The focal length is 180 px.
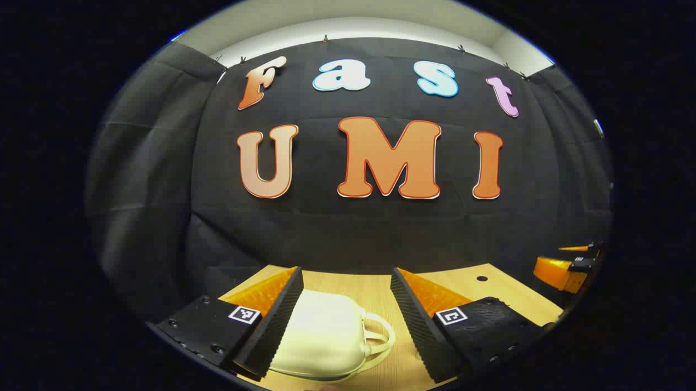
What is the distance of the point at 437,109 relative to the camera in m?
0.577

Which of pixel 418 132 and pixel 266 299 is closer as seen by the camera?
pixel 266 299

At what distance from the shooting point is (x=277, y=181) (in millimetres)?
704

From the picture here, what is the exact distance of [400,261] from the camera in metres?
0.735

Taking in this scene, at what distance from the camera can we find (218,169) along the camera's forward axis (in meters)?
0.721

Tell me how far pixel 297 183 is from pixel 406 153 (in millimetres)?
450

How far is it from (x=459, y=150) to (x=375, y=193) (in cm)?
41.4

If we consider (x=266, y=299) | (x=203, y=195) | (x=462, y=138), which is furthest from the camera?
(x=203, y=195)

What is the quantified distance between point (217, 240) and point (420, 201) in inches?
41.79

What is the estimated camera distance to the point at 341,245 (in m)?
0.751

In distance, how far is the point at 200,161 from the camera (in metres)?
0.717

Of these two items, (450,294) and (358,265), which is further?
(358,265)

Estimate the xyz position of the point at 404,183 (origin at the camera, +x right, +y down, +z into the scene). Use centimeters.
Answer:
(21.8, -5.5, 65.8)

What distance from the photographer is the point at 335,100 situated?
2.065 feet

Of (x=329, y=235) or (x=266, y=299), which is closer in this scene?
(x=266, y=299)

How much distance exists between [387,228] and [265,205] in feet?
1.801

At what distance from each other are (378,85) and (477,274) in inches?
44.30

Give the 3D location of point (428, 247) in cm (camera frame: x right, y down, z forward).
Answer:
(36.2, 26.1, 70.3)

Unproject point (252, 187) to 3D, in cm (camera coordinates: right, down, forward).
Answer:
(-43.2, -4.3, 72.2)

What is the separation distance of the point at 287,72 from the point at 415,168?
0.789 metres

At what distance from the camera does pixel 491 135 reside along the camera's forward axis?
573 mm

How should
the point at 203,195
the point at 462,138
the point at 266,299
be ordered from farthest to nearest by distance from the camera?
the point at 203,195 → the point at 462,138 → the point at 266,299

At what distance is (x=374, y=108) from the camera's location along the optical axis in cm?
61.9
